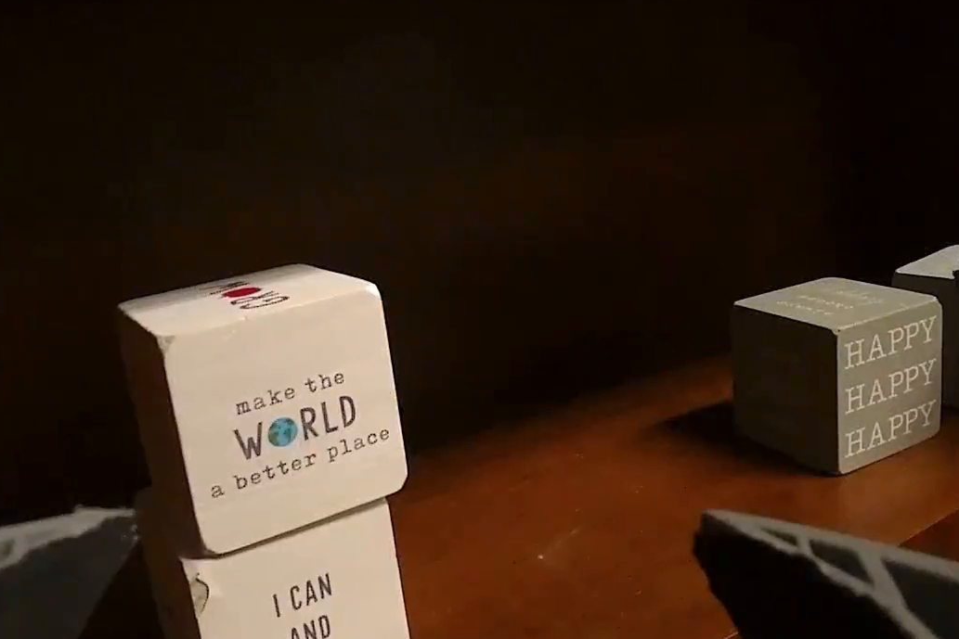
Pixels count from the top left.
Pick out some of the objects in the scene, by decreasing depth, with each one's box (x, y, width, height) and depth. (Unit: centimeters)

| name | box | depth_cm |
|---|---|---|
| gray cube block | [732, 277, 210, 198] | 42.0 |
| white cube block | [120, 265, 288, 290] | 29.0 |

